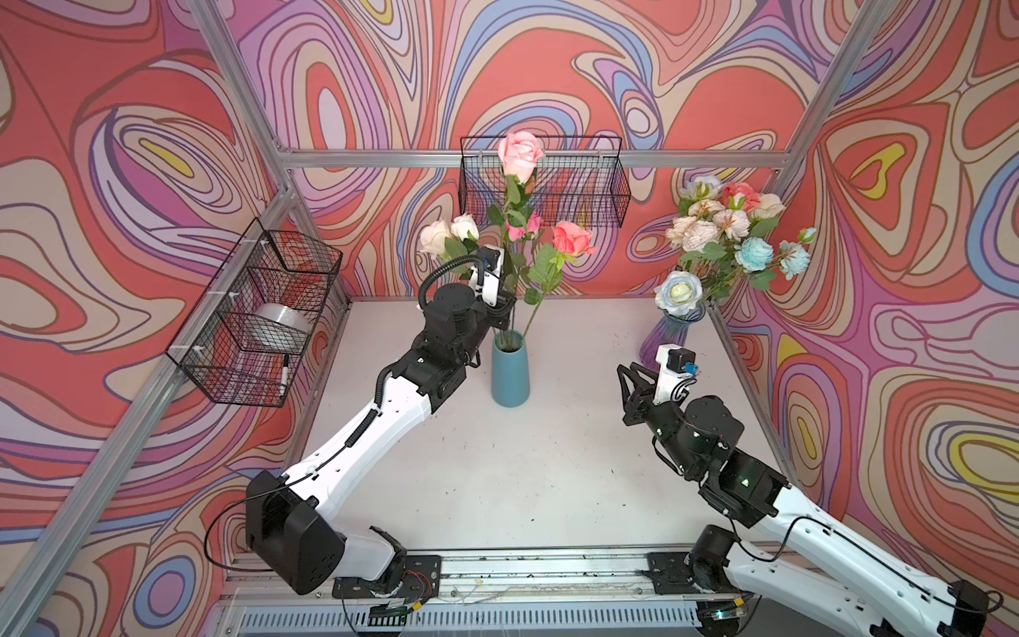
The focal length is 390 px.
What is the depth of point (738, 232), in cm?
80.3
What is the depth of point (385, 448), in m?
0.487
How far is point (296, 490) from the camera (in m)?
0.412
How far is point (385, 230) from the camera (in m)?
1.089
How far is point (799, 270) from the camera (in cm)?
79.6
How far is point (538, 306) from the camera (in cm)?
77.7
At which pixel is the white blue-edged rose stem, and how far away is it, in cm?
(680, 291), 72.0 cm
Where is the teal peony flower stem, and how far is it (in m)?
(755, 255), 0.796 m
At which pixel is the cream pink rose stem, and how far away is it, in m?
(763, 213), 0.832 m
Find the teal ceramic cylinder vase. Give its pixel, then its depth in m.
(510, 387), 0.991 m
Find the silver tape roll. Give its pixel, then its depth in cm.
(290, 328), 71.6 cm
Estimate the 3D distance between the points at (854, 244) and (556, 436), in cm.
72.6
